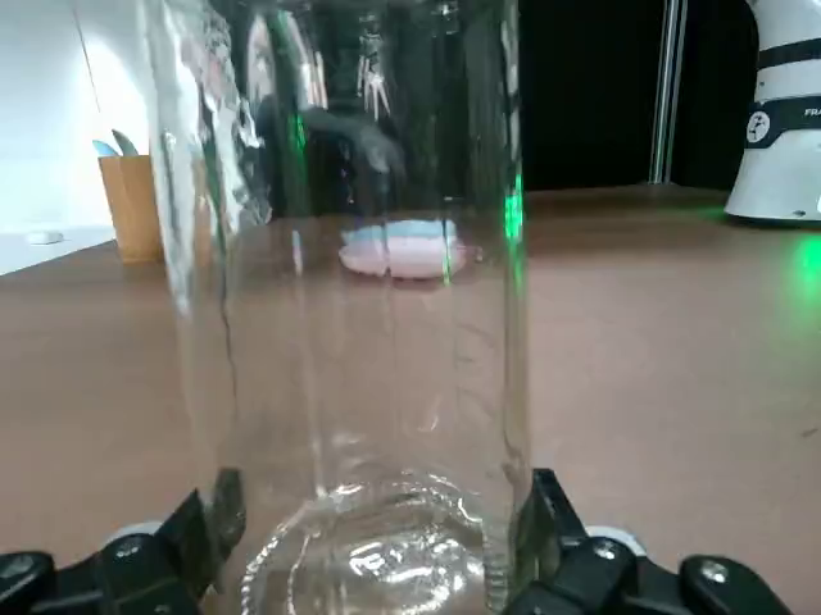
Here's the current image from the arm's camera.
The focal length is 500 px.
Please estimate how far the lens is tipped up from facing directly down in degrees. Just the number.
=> 72
